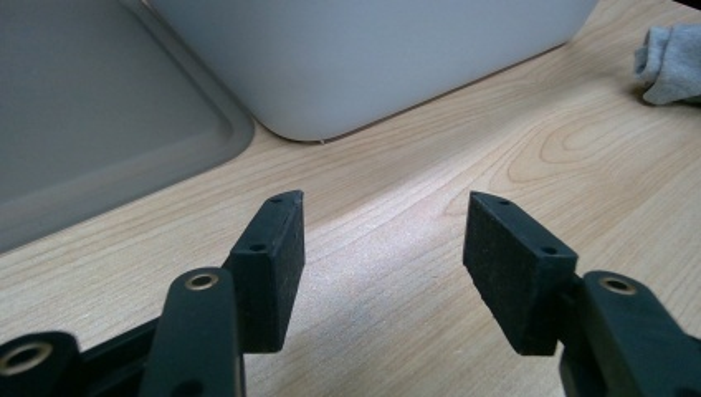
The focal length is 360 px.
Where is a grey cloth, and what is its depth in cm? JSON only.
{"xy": [672, 63], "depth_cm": 23.3}
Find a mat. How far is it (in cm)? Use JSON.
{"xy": [100, 106], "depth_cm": 18.0}
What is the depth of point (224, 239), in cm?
14.0
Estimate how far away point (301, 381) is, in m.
0.110
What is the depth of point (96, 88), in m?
0.190
